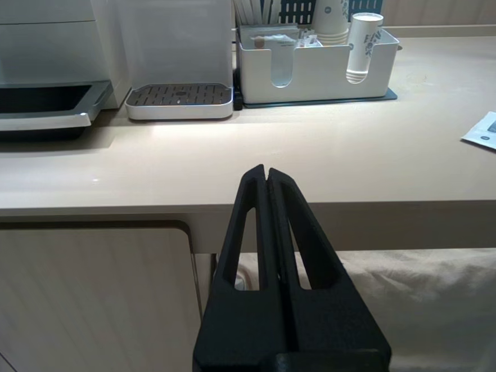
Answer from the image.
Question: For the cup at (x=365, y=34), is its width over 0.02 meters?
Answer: Yes.

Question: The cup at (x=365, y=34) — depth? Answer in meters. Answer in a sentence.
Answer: That's 0.633 meters.

